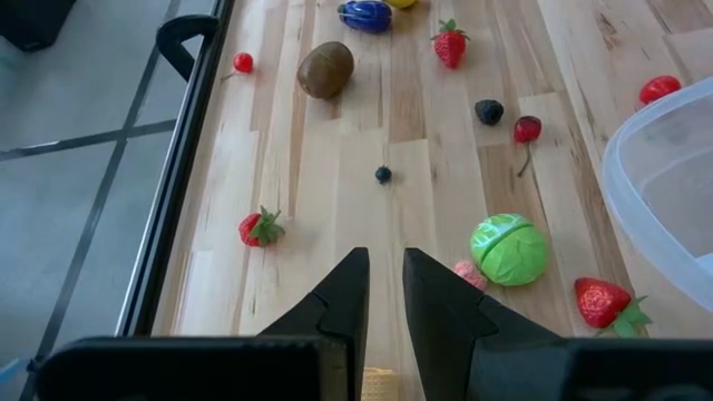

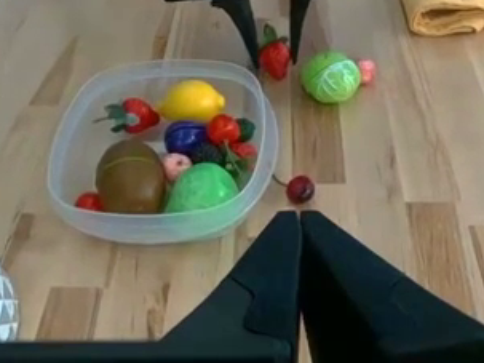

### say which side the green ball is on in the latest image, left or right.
Right.

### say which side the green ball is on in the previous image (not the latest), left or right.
Right.

